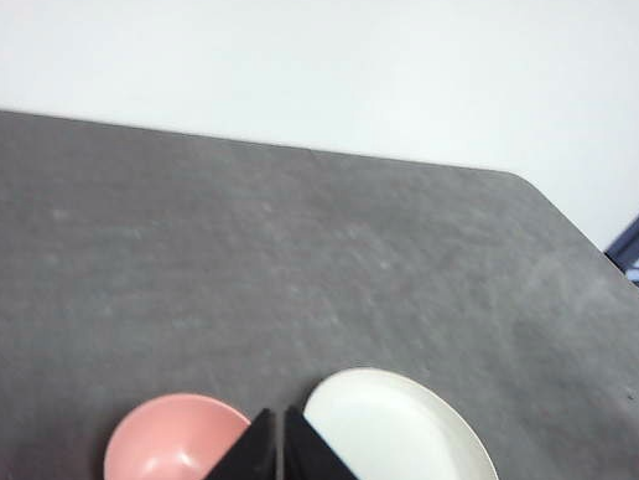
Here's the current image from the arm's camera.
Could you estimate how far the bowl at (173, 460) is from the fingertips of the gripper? roughly 34.6 cm
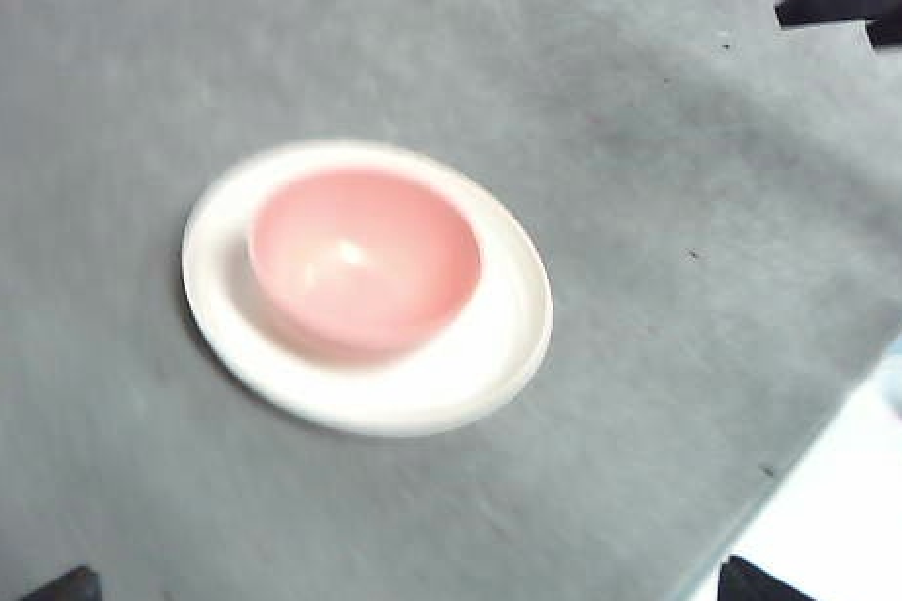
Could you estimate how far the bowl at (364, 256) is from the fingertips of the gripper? roughly 39.7 cm
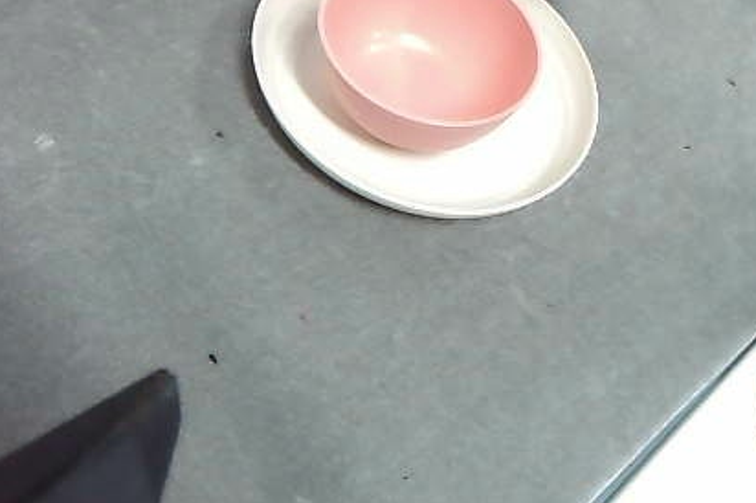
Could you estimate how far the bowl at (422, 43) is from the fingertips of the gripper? roughly 39.7 cm
